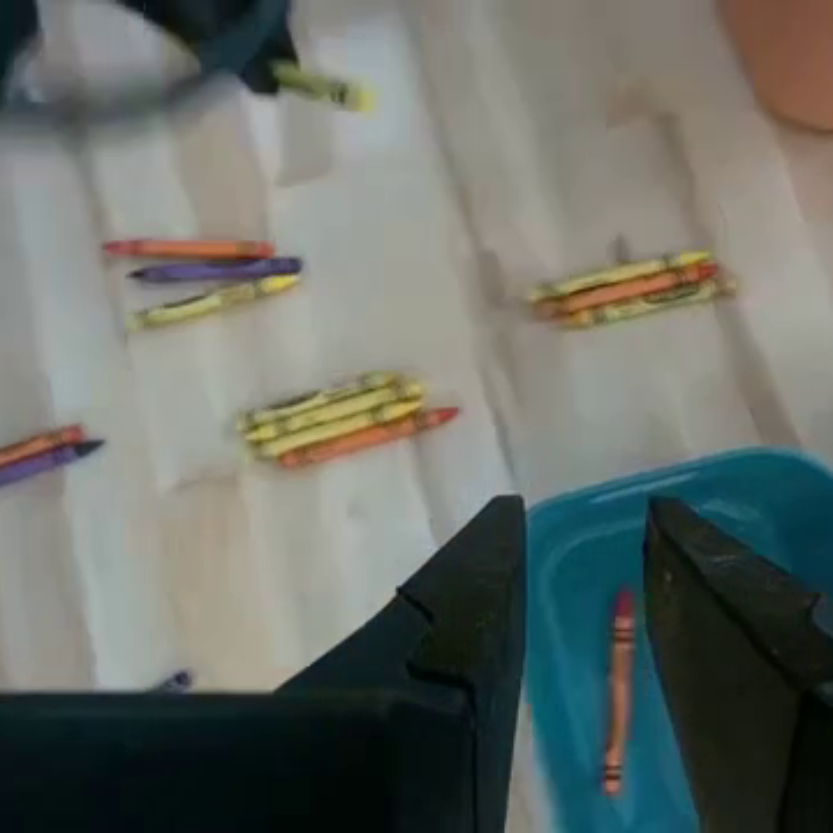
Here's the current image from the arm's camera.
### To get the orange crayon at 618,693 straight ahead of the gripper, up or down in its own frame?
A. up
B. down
B

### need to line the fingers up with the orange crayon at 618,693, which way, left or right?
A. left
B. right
B

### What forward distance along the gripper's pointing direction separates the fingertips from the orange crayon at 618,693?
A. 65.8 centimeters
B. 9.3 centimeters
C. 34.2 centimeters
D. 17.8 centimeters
D

